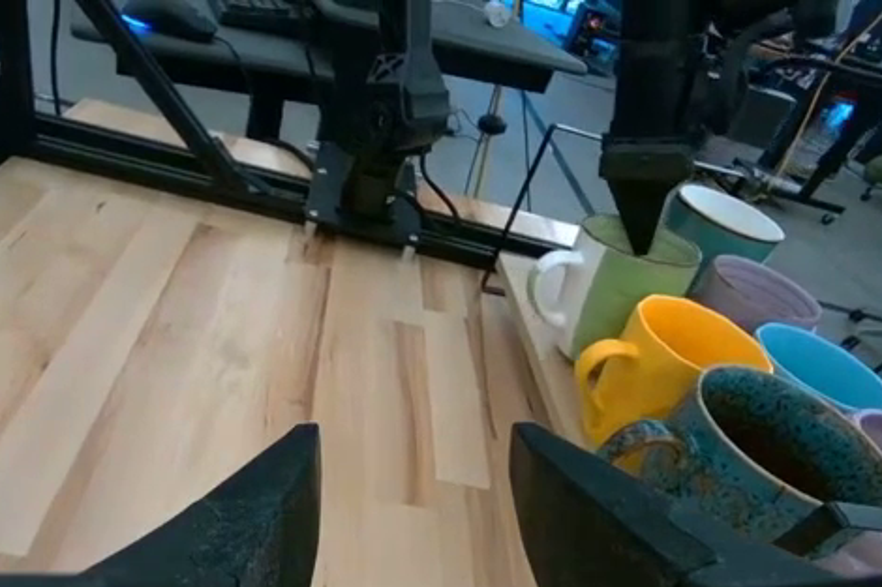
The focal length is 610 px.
1. Was the camera aimed too far left to have the green mug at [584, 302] centred?
yes
2. To slip past the green mug without contact, should the gripper travel along the left or right part of the frame?
left
